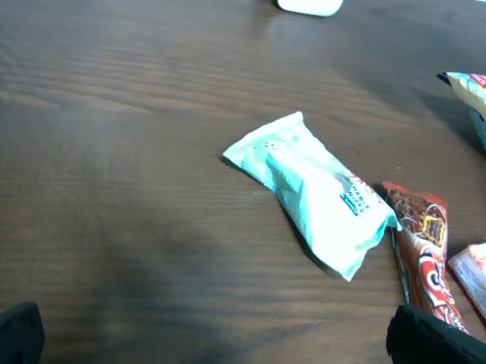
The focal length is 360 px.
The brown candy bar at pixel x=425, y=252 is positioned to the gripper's right.
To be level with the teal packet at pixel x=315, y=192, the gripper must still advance 14.0 cm.
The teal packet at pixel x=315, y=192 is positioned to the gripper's right.
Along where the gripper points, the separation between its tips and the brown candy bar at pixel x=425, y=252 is 12.2 cm.
